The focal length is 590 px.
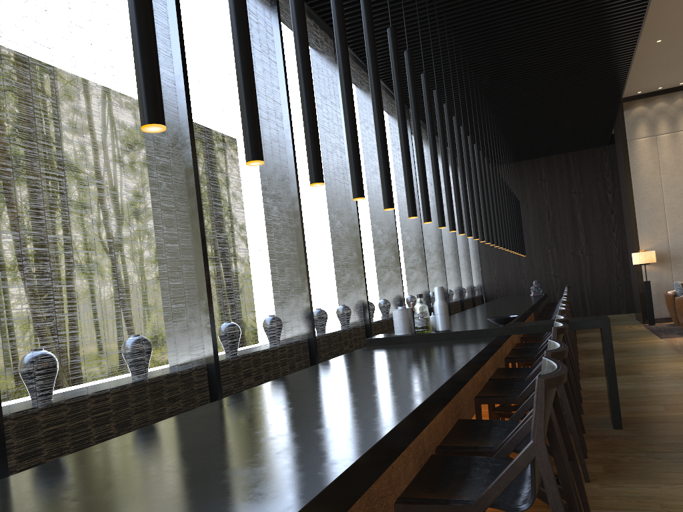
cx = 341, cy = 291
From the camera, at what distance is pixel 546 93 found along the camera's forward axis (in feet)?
30.5

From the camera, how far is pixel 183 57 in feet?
12.0

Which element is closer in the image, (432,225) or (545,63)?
(545,63)

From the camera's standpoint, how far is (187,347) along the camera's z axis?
369 cm

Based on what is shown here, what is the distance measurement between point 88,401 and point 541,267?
515 inches

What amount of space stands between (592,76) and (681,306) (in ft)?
11.8

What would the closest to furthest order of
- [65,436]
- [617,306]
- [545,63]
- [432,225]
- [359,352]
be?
1. [65,436]
2. [359,352]
3. [545,63]
4. [432,225]
5. [617,306]

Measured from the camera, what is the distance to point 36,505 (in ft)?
4.56

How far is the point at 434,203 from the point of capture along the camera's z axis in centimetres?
1065

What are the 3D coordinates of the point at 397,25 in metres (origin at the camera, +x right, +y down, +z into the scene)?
(0.60, -2.86, 6.35)

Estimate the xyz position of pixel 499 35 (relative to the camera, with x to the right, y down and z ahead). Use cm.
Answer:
(183, -298, 687)

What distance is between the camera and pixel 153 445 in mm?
1911

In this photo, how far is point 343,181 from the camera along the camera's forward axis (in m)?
6.29

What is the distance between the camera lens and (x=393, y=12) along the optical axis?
238 inches

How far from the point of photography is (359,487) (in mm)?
1467

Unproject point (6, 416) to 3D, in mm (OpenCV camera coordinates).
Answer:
(-1339, 501, 2359)

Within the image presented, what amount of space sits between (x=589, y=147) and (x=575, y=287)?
326 cm

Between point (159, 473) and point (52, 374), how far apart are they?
1.29 metres

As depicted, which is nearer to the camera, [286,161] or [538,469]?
[538,469]

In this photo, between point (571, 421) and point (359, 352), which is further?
point (359, 352)

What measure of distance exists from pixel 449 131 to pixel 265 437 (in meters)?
4.45

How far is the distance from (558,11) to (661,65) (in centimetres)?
393

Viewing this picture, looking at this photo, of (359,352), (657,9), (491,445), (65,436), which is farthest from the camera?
(657,9)
